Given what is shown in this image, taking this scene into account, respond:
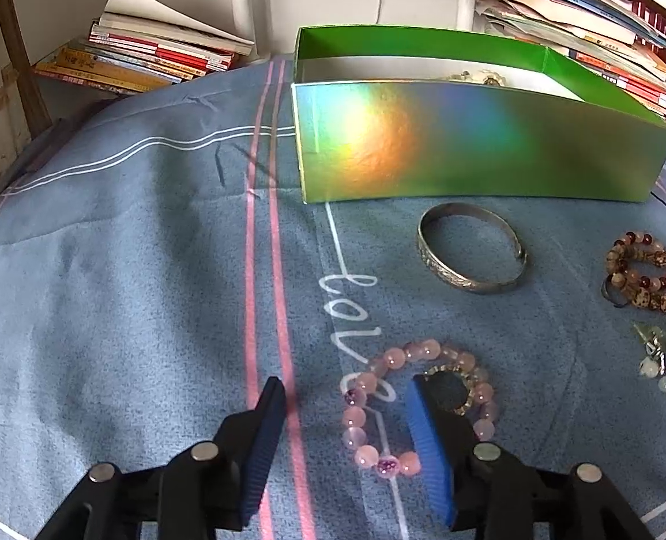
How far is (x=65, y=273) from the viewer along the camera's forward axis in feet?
0.60

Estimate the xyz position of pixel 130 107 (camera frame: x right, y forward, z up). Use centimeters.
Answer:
(-27.0, 38.1, 22.1)

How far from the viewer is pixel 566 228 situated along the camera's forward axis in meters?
0.19

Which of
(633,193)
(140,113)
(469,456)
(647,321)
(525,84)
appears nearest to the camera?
(469,456)

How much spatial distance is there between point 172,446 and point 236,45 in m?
0.47

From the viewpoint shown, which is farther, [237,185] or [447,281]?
[237,185]

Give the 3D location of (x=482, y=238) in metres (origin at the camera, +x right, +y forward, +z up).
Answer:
(0.081, 0.181, 0.018)

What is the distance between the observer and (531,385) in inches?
4.81

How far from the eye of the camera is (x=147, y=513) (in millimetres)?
60

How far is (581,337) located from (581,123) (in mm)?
126

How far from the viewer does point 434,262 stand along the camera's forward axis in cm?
16.2

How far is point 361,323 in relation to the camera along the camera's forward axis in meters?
0.15

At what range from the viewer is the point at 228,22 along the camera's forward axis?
46.2 cm

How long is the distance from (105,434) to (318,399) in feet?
0.30

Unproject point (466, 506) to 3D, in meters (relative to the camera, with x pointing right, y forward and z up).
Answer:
(0.027, 0.057, -0.048)

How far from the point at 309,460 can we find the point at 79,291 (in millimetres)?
163

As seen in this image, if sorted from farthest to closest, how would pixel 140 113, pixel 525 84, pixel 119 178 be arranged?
pixel 140 113 → pixel 525 84 → pixel 119 178

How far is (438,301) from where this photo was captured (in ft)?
0.51

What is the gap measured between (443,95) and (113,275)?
0.20 meters

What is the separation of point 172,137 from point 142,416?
0.841 feet

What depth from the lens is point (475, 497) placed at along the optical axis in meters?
0.06

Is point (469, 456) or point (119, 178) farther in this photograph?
point (119, 178)
